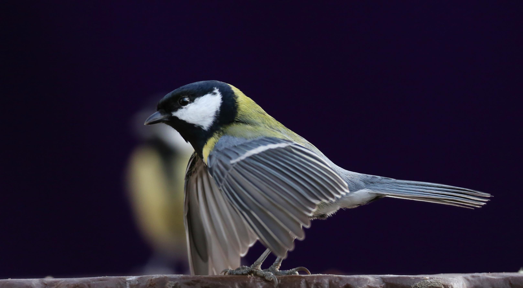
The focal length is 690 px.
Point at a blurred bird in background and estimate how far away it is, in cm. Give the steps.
Location: (159, 194)
Endpoints: (151, 104), (167, 273)
Apparent span = √((167 − 151)² + (273 − 104)²) = 170 px
Real span ≈ 9.3 cm
Distance from the camera = focal length × real span / apparent span = 690 × 9.3 / 170 = 37.7 cm
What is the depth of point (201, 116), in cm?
25.8
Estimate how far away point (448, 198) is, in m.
0.246
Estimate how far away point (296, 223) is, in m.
0.223
